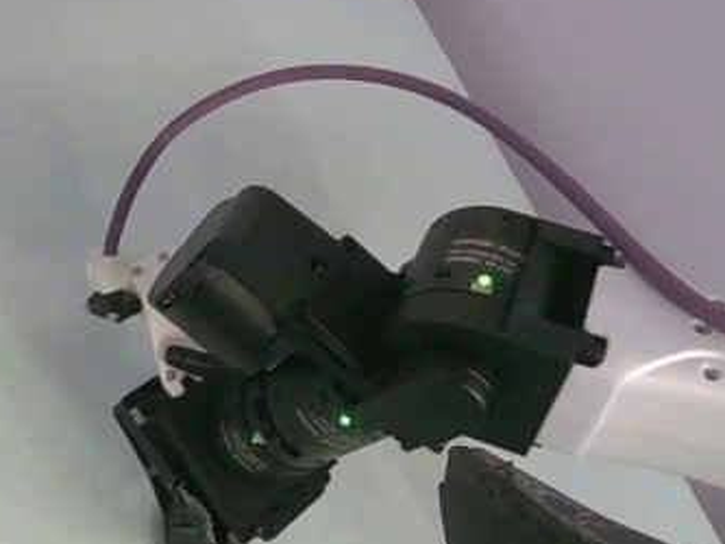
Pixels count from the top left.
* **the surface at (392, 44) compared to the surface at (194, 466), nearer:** surface at (194, 466)
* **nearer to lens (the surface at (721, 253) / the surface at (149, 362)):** surface at (149, 362)
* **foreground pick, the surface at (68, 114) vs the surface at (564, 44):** surface at (68, 114)
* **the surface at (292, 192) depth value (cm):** 74
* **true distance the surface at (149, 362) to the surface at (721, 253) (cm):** 52
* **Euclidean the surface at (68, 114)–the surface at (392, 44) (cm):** 37
